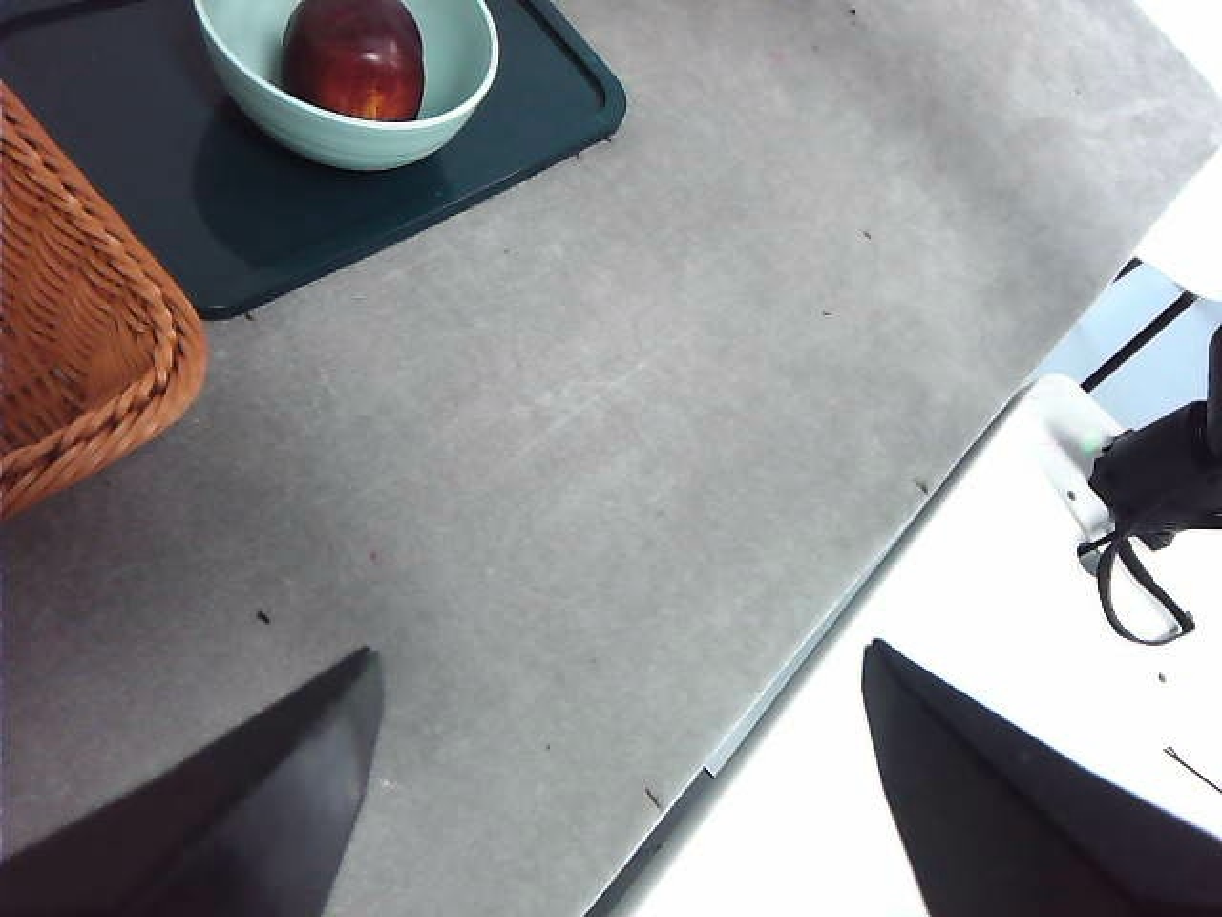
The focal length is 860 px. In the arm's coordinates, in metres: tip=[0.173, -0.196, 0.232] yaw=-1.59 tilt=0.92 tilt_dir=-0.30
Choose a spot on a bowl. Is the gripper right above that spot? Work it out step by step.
Bowl: pixel (449, 98)
Going straight down, the gripper lands at: (420, 834)
Offset right in the image ~ -0.027 m (measured in the arm's xy plane; from this camera angle, the point appears right of the landing spot)
Offset up in the image ~ 0.301 m
Image right, in the arm's axes = (cos(yaw), sin(yaw)) = (cos(-1.59), sin(-1.59)) = (-0.019, -1.000)
Image up, in the arm's axes = (-sin(yaw), cos(yaw)) = (1.000, -0.019)
Move = offset right * image right + offset up * image up = -0.027 * (-0.019, -1.000) + 0.301 * (1.000, -0.019) = (0.302, 0.021) m
Target = tip + move = (0.173, -0.196) + (0.302, 0.021) = (0.475, -0.175) m
Length of the move = sqrt(0.302**2 + 0.021**2) = 0.303 m
Lined up (within 0.02 m)? 0.303 >= 0.02, so no
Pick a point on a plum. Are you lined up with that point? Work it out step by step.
Plum: pixel (354, 56)
Going straight down, the gripper lands at: (420, 834)
Offset right in the image ~ -0.067 m
Offset up in the image ~ 0.280 m
Image right, in the arm's axes = (cos(yaw), sin(yaw)) = (cos(-1.59), sin(-1.59)) = (-0.019, -1.000)
Image up, in the arm's axes = (-sin(yaw), cos(yaw)) = (1.000, -0.019)
Move = offset right * image right + offset up * image up = -0.067 * (-0.019, -1.000) + 0.280 * (1.000, -0.019) = (0.281, 0.062) m
Target = tip + move = (0.173, -0.196) + (0.281, 0.062) = (0.454, -0.134) m
Length of the move = sqrt(0.281**2 + 0.062**2) = 0.288 m
Lined up (within 0.02 m)? 0.288 >= 0.02, so no
